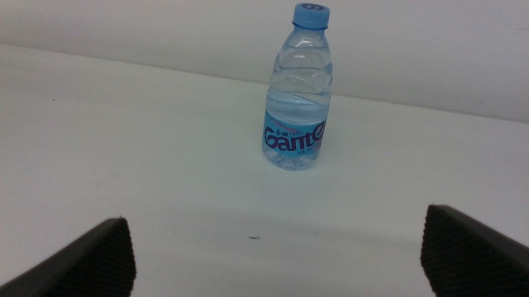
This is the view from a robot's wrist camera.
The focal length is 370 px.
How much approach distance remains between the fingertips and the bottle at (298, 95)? Roughly 239 millimetres.
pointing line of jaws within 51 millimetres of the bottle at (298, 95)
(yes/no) yes
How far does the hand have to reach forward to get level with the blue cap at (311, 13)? Roughly 222 millimetres ahead of the tips.
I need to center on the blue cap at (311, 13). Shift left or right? I'd say right.
